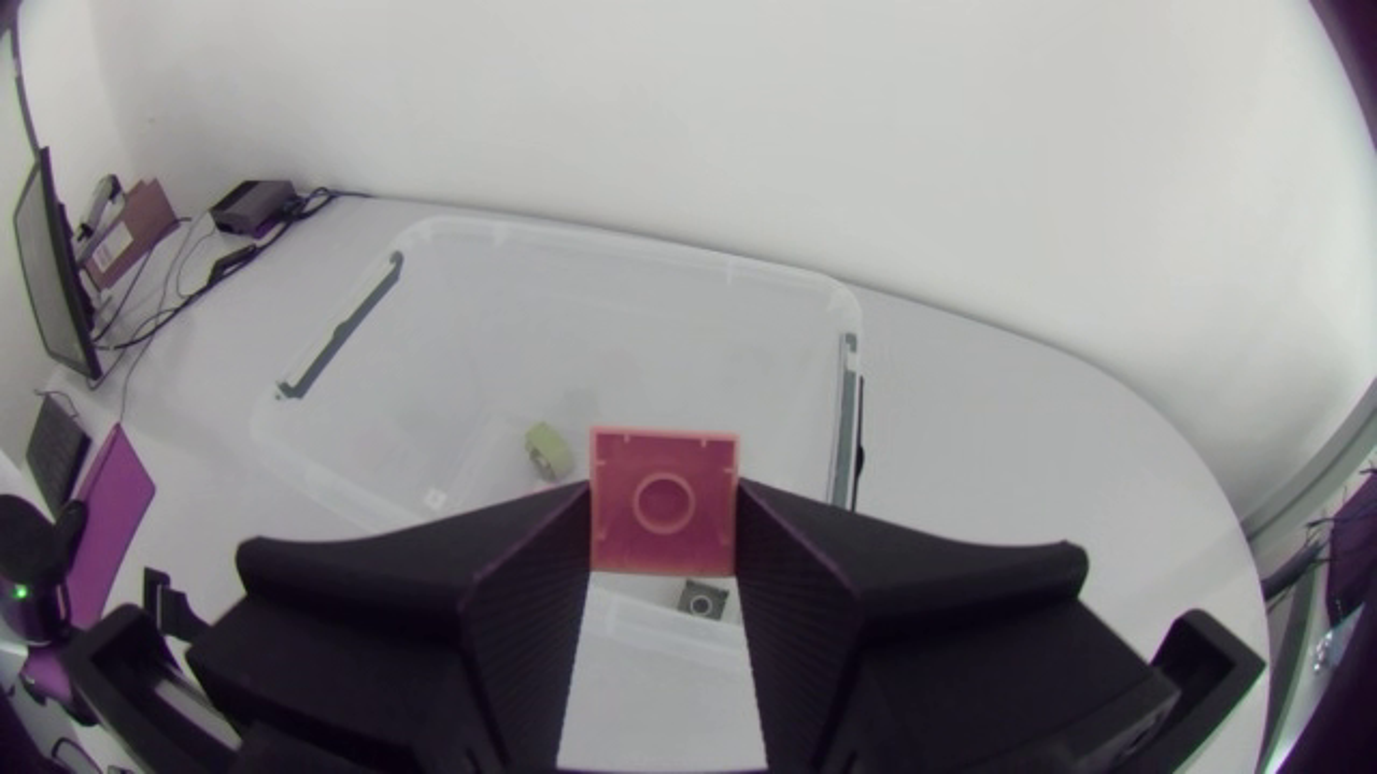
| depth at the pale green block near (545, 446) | 34.3 centimetres |
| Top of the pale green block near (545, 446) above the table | 3.5 centimetres |
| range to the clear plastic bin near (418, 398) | 31.4 centimetres |
